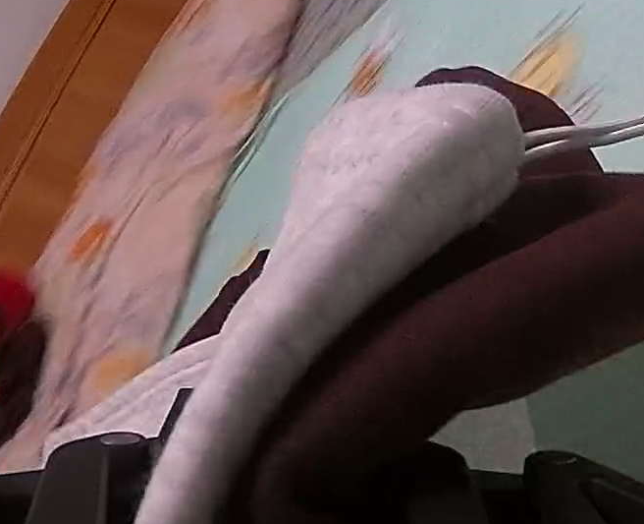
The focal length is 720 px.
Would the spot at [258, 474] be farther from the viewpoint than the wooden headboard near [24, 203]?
No
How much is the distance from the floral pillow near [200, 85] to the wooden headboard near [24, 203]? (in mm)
601 mm
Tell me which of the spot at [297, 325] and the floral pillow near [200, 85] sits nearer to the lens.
The spot at [297, 325]
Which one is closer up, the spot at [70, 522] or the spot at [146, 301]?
The spot at [70, 522]
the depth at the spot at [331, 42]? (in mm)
1116 mm
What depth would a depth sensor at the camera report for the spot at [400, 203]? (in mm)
84 mm
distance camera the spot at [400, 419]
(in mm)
81 mm
